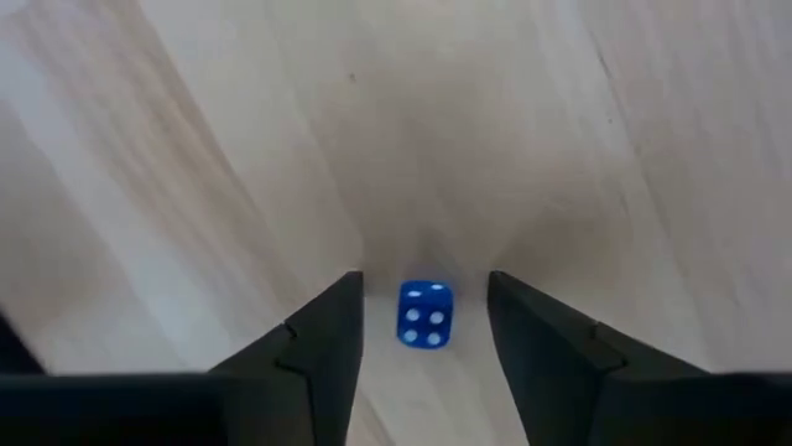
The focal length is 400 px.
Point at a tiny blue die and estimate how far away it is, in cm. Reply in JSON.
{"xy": [426, 314], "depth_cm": 10.6}
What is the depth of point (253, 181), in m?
0.11
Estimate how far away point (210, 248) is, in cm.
11.6
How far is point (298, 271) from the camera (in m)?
0.12
